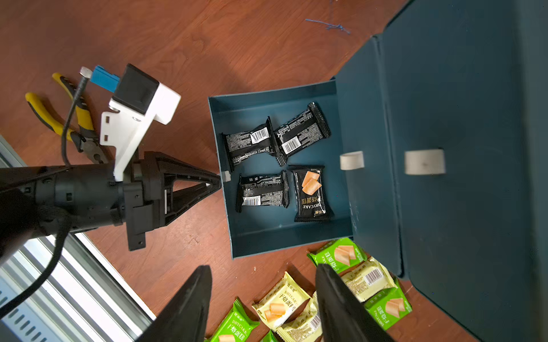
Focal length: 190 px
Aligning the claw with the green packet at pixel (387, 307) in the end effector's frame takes 18 centimeters to the right and 22 centimeters down.
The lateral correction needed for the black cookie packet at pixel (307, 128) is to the right.
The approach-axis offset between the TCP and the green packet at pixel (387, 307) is 11 centimeters.
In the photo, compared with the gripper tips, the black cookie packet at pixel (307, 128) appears higher.
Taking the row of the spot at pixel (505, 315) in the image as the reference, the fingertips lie above it.
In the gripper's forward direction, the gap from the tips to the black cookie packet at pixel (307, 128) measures 22 centimeters.
